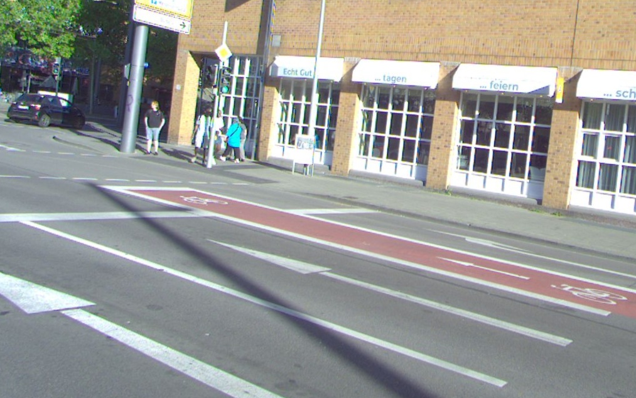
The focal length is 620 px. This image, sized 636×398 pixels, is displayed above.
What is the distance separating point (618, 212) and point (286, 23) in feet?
44.5

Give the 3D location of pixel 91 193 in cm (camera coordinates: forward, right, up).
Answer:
(1201, -399, 14)

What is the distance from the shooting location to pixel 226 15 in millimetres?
25428

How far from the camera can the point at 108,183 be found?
45.4 ft

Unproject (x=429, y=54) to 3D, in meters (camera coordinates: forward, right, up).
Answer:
(19.15, 3.52, 4.40)

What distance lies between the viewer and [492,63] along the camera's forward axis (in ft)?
58.2

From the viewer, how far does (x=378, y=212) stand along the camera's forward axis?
1449 centimetres

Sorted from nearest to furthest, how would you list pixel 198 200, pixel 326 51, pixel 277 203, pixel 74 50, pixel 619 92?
pixel 198 200
pixel 277 203
pixel 619 92
pixel 326 51
pixel 74 50

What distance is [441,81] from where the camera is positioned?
18.9 m

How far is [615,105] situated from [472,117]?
19.3 feet

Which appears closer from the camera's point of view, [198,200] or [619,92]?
[198,200]

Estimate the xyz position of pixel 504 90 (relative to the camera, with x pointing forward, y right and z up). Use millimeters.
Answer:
(17140, 5360, 2980)

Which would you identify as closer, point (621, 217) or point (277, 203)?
point (277, 203)

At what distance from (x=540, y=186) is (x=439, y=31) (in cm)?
567

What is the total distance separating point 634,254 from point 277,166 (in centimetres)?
1406

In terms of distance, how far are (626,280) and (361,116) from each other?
43.4ft

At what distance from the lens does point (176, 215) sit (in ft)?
33.9

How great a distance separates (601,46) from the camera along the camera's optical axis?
51.2 feet

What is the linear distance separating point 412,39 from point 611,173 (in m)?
7.50

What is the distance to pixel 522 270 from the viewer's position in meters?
8.94

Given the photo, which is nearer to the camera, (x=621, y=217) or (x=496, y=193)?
(x=621, y=217)

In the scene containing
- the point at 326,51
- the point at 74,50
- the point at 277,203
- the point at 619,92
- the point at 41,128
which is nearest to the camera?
the point at 277,203

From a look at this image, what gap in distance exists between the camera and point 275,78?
2353 centimetres
